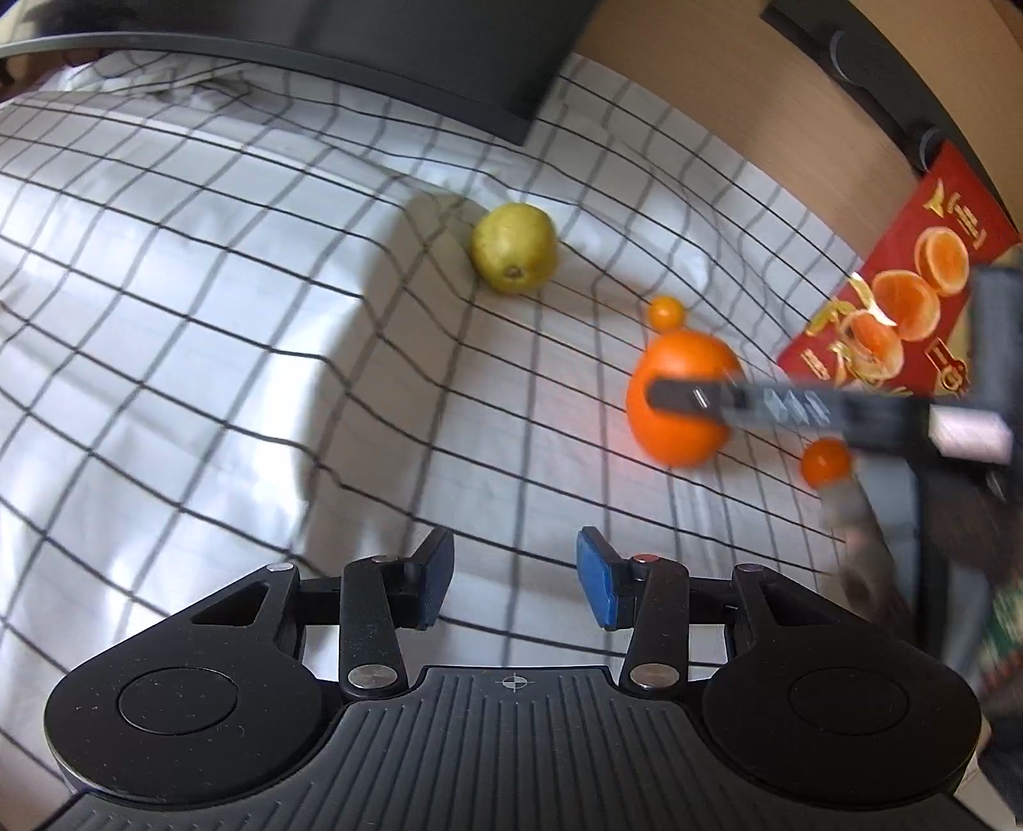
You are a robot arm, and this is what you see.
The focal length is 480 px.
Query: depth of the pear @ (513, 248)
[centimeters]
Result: 28.6 cm
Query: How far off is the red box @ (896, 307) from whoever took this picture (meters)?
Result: 0.379 m
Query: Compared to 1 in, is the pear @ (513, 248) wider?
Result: yes
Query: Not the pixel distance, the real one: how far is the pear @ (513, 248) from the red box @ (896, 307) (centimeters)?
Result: 41.9 cm
